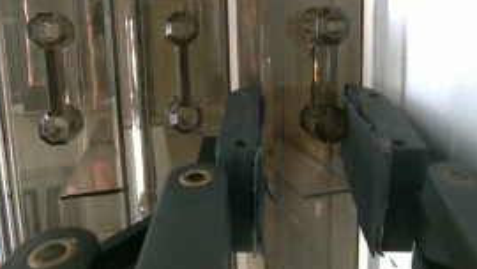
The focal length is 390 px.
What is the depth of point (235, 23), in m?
0.10
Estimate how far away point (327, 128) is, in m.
0.09
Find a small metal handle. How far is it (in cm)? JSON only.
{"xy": [52, 29], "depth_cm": 9.8}
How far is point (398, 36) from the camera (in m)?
0.10
